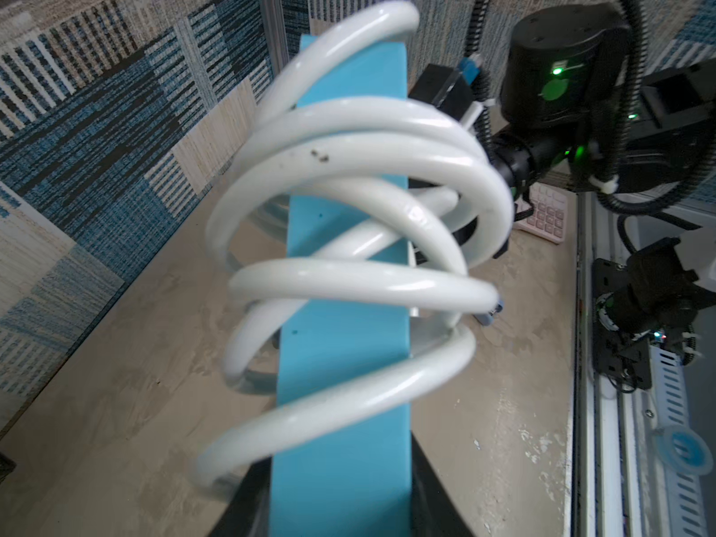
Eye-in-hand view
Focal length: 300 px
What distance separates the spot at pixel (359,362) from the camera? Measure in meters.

0.073 meters

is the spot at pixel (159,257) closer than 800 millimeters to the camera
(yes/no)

yes

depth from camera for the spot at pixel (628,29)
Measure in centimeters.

20.6 centimeters

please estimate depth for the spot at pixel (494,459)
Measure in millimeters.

407 millimeters

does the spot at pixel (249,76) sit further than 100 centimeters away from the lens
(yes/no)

no

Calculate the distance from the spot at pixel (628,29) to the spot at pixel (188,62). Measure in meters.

0.591 meters

